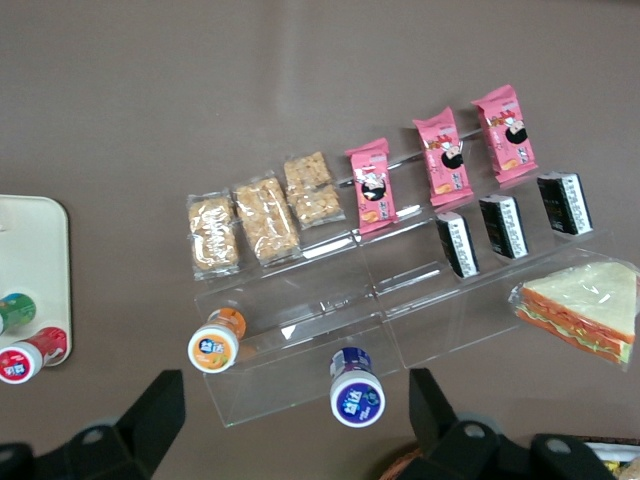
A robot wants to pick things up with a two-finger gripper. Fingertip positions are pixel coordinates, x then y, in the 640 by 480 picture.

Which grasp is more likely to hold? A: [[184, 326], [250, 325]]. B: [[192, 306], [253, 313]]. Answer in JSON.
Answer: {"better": "A", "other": "slips"}

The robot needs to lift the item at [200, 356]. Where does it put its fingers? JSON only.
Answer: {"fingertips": [[191, 324], [246, 357]]}

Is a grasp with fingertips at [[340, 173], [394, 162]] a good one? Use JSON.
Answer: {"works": true}

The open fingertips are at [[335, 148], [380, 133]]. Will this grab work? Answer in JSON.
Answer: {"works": false, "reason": "slips"}

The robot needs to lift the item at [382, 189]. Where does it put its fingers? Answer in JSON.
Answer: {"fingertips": [[347, 195], [393, 187]]}

